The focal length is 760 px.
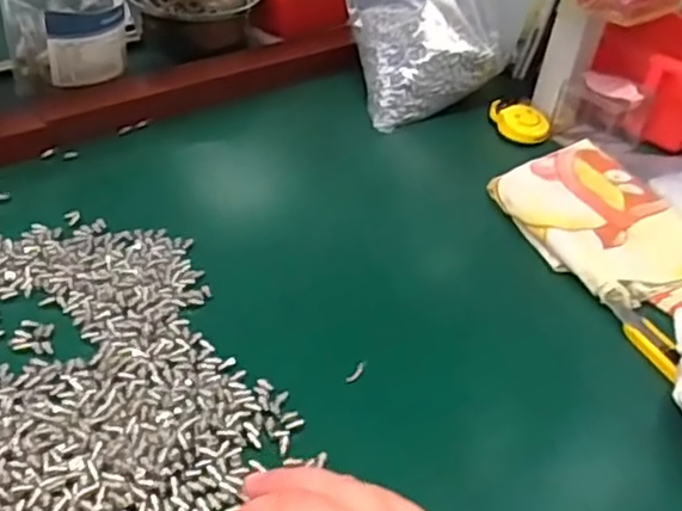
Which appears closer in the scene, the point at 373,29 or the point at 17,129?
the point at 17,129

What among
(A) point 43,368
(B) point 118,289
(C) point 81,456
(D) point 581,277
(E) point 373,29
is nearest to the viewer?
(C) point 81,456

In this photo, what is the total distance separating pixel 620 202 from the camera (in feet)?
1.82

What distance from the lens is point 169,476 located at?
0.36 meters

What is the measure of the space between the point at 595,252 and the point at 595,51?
23.8cm

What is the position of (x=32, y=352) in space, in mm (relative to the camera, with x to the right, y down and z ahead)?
(-173, 55, 415)

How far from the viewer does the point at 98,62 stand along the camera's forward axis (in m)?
0.62

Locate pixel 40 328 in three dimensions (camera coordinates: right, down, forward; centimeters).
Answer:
(-17.4, 4.3, 43.0)

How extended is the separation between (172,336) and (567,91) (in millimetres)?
416

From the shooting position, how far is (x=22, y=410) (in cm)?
38.0

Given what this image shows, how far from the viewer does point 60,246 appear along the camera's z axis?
487 millimetres

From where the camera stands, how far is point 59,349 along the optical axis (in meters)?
0.42

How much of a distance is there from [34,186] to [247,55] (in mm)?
272

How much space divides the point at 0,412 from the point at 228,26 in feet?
1.45

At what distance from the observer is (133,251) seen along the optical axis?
0.49 meters

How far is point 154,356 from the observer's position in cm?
42.3

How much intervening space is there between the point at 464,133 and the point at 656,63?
0.543ft

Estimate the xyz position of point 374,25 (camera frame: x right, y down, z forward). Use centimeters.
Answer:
(3.0, -21.1, 69.7)

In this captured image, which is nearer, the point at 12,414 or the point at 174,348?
the point at 12,414

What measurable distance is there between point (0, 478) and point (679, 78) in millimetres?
576

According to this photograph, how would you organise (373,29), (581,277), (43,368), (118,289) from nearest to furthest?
(43,368) < (118,289) < (581,277) < (373,29)

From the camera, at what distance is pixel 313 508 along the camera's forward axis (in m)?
0.28
